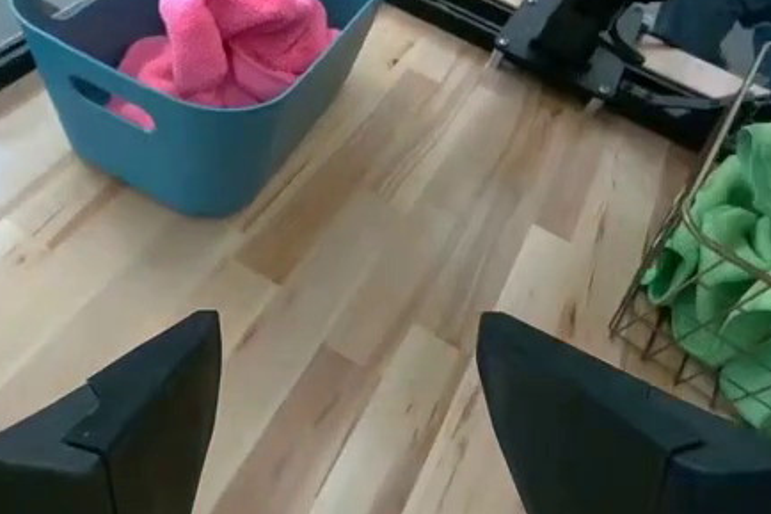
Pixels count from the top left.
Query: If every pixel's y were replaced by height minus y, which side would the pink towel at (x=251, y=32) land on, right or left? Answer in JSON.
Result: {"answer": "left"}
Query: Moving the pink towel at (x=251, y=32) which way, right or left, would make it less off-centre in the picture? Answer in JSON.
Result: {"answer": "right"}
